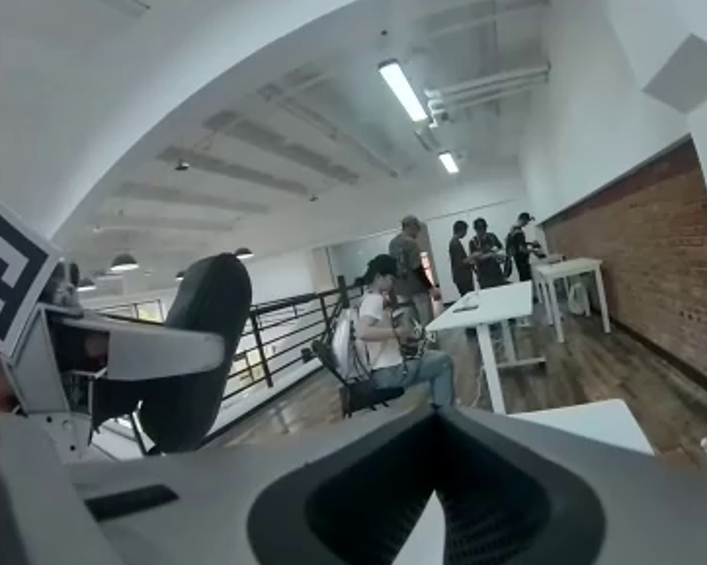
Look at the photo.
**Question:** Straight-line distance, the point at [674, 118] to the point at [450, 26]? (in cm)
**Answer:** I get 187.3cm.

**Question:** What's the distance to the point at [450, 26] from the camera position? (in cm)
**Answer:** About 176.3cm.

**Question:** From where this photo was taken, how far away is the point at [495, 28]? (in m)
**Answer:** 1.774m or so.

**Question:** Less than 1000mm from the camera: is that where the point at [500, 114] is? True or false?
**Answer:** false

